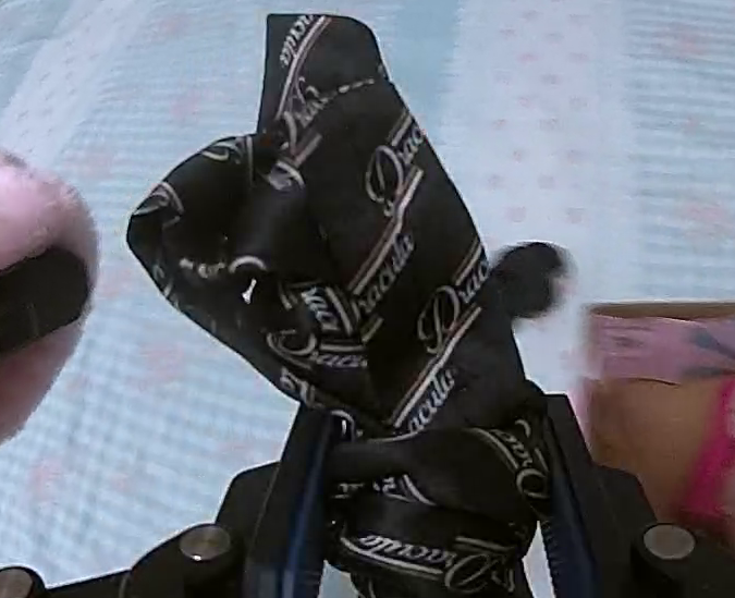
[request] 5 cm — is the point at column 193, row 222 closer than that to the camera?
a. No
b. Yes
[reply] a
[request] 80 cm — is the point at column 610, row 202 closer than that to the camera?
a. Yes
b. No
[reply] a
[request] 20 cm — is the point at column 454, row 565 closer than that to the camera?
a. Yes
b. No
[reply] a
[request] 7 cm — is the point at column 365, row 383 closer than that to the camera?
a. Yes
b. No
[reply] b
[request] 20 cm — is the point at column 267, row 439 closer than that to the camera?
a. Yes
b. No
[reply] b
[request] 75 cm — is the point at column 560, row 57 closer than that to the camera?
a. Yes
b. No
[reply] a
